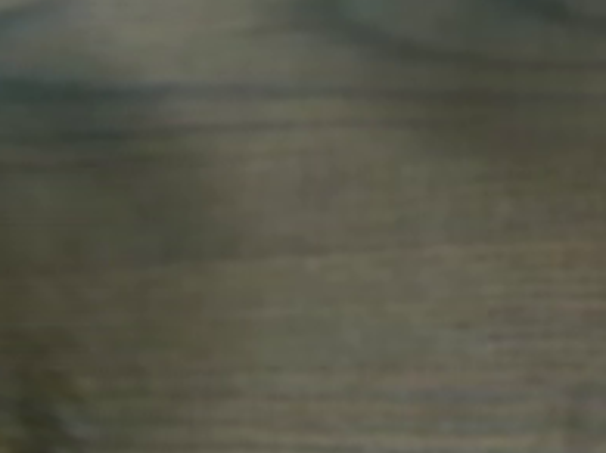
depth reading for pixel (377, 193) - 0.409 m
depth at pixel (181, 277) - 0.421 m
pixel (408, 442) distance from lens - 0.381 m
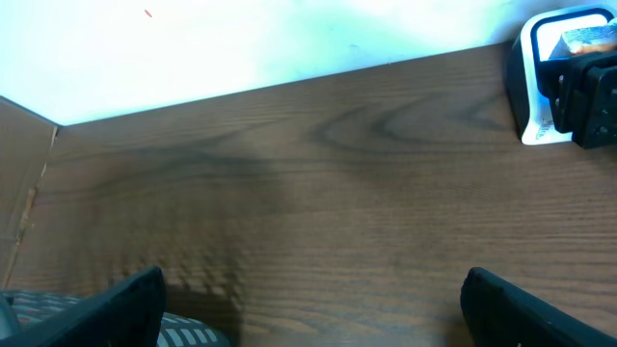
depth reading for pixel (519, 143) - 0.370 m
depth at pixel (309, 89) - 0.476 m
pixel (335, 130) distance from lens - 0.440 m
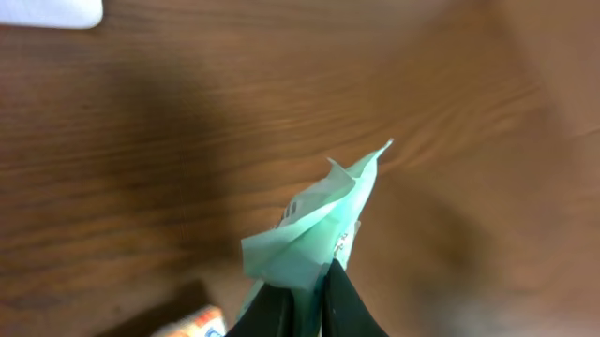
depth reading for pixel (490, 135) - 0.471 m
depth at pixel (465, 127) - 0.444 m
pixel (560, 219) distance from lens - 0.493 m
